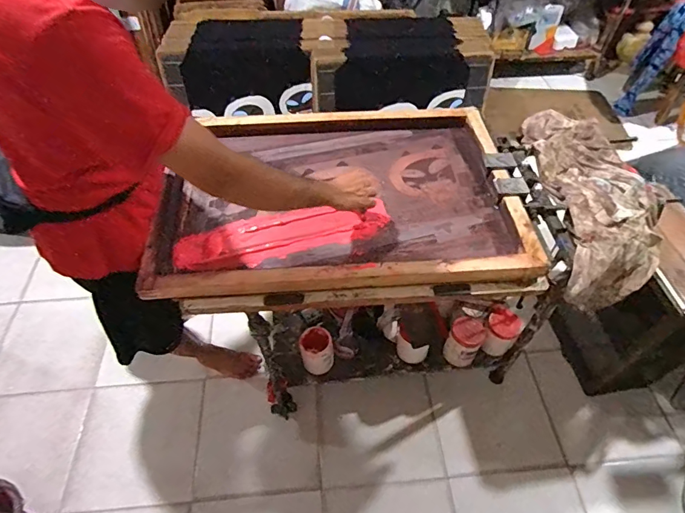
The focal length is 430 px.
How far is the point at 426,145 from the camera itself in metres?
1.229

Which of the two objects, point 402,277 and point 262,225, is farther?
point 262,225

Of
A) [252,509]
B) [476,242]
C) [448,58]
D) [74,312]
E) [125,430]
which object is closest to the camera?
[476,242]

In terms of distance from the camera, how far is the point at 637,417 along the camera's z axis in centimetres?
160.0

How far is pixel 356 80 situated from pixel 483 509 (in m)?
1.793

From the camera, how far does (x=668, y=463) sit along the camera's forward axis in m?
1.405

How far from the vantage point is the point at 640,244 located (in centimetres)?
97.3

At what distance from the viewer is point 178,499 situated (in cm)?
144.1

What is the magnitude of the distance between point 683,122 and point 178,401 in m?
2.534

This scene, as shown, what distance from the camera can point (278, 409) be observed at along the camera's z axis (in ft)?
4.916

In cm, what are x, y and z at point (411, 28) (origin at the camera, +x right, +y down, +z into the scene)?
(31.3, -103.1, 196.3)

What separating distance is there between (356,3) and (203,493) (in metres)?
2.279

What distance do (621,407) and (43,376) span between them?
2.207 metres

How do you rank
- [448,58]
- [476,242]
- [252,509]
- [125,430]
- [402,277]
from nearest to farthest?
[402,277] → [476,242] → [252,509] → [125,430] → [448,58]

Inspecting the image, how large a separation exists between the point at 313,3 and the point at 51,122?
1.907 meters

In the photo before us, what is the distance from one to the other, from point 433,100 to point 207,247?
58.72 inches

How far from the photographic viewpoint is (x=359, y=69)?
6.608 feet

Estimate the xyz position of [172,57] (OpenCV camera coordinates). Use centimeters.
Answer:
(-82.6, -96.6, 210.3)

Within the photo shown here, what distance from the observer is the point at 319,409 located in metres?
1.485

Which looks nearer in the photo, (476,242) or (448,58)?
(476,242)

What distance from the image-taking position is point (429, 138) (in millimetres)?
1243

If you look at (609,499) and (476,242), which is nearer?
(476,242)

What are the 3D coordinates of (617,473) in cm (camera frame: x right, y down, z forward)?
(89.6, 70.7, 141.4)
